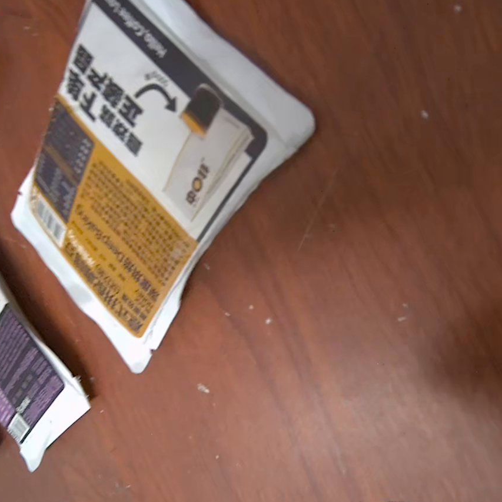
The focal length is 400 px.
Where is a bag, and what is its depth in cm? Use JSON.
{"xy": [175, 125], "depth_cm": 12.9}
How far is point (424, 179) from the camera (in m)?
0.104
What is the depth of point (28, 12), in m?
0.158
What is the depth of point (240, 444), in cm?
16.4
